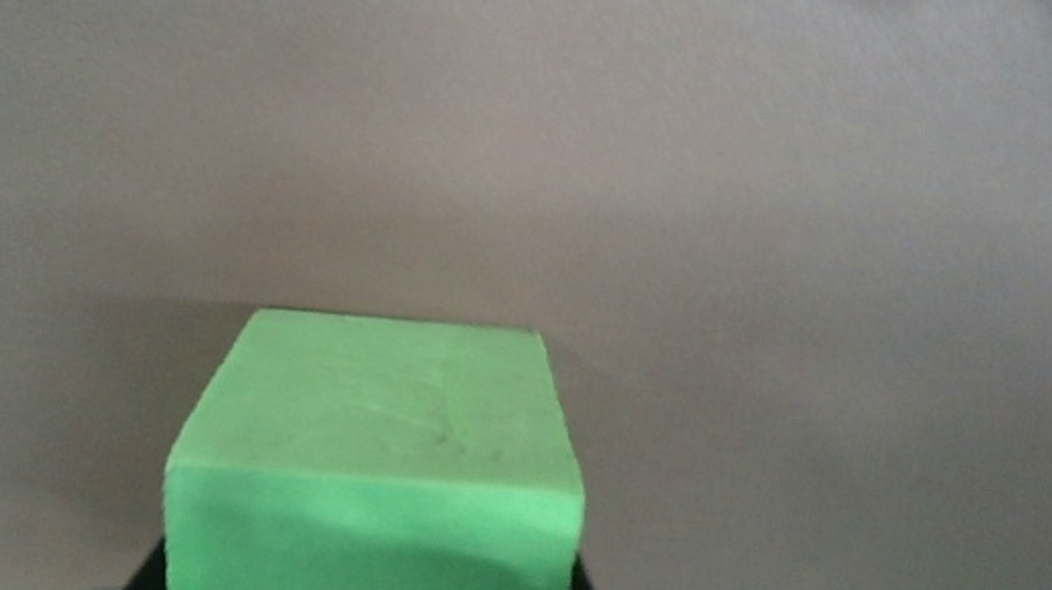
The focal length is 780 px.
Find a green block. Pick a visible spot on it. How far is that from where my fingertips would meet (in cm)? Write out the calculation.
Where the fingertips would meet: at (372, 571), depth: about 16.4 cm
Green block: at (371, 478), depth: about 10.9 cm
Forward = object depth - fingertip depth = 10.9 - 16.4 = -5.5 cm
Right of the fingertips: about 0.3 cm
Down from the fingertips: about -3.4 cm
Straight-line distance = sqrt(forward^2 + right^2 + down^2) = sqrt((-5.5)^2 + 0.3^2 + (-3.4)^2) = 6.5 cm
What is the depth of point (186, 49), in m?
0.143
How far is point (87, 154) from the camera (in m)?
0.152
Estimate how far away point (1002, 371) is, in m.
0.155
